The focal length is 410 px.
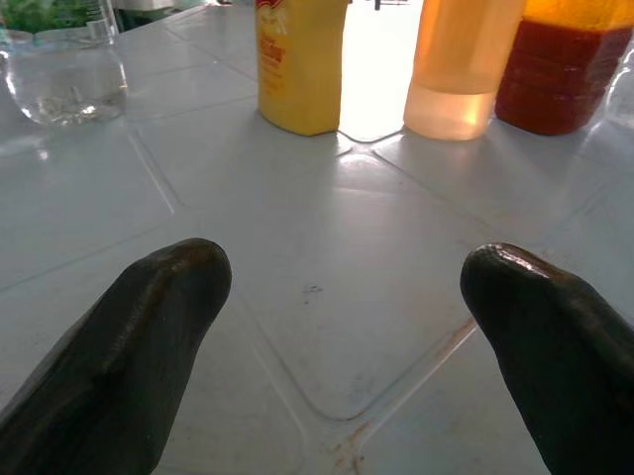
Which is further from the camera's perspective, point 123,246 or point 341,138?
point 341,138

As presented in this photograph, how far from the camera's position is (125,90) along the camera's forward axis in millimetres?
263

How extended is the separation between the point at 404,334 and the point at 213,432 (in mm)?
62

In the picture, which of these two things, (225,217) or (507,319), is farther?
(225,217)

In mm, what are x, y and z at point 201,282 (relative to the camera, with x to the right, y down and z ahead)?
(-26, 10, 88)

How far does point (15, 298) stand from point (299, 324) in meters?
0.09

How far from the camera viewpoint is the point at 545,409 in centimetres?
7.3

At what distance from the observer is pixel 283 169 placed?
0.20m

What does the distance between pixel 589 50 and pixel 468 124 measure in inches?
2.89

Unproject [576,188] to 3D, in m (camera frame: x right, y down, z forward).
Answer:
(0.130, -0.025, 0.204)

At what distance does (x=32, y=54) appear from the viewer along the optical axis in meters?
0.21

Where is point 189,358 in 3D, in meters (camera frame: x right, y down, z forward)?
(-0.028, 0.026, 0.086)

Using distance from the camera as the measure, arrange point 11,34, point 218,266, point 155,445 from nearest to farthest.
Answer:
point 155,445 → point 218,266 → point 11,34

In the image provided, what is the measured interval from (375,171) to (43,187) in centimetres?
15.6

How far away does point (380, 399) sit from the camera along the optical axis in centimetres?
10.9

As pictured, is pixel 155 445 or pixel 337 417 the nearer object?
pixel 155 445

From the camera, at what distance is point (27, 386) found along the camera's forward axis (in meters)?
0.06

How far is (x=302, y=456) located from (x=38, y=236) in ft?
0.42

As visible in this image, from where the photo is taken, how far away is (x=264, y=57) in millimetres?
225

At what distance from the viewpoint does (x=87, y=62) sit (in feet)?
0.75

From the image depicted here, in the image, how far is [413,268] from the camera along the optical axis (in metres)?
0.15

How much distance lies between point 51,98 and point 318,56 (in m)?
0.15

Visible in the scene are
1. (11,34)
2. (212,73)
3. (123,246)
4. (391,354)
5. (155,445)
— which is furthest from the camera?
(212,73)
